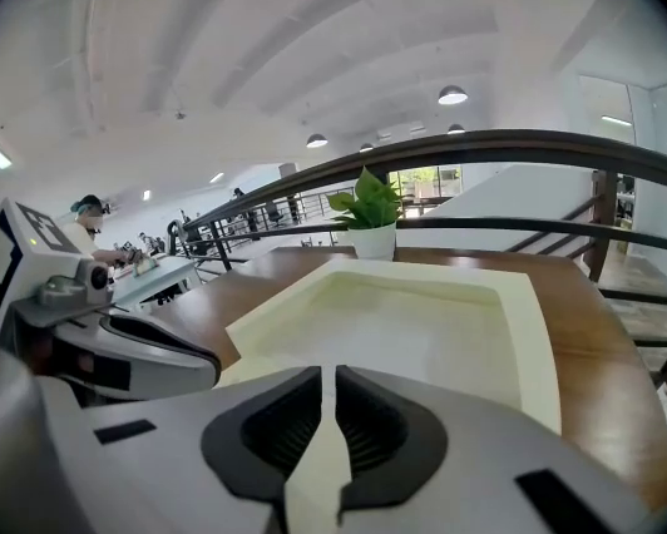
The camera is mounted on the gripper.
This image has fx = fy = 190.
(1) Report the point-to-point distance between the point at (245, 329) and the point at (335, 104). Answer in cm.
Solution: Approximately 579.1 cm.
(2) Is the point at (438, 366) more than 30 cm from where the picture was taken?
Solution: No.
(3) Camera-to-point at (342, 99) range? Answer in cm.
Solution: Approximately 401.8 cm.
